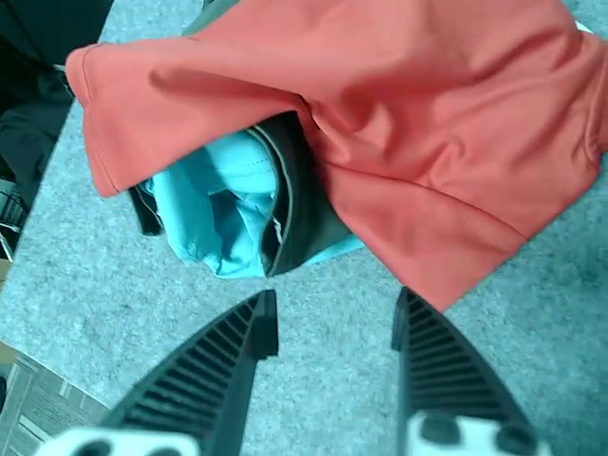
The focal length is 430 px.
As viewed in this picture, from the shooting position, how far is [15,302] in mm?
332

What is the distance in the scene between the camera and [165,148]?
0.605 ft

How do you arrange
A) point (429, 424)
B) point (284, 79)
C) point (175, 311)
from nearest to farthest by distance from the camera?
point (429, 424) < point (284, 79) < point (175, 311)

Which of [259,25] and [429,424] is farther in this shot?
[259,25]

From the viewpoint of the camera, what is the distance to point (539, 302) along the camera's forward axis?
0.757 feet

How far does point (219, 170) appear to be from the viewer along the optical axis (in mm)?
202

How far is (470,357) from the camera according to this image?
9.7cm

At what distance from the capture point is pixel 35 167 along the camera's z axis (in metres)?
0.704

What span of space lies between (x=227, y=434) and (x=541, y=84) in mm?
207

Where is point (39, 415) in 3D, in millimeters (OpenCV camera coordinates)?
(-670, 502, 1132)

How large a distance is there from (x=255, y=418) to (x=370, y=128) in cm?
17.7

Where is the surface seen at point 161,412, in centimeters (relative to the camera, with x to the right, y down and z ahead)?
(-2.6, 3.7, 8.4)

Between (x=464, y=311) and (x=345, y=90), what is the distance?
5.34 inches

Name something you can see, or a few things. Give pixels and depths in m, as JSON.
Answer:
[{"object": "turquoise shirt", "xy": [219, 214], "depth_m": 0.237}, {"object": "dark garment", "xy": [304, 203], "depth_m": 0.200}]

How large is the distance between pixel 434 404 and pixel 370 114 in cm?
14.2

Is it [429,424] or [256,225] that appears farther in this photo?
[256,225]

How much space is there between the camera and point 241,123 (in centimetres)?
17.6

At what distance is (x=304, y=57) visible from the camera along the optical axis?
19.1 cm
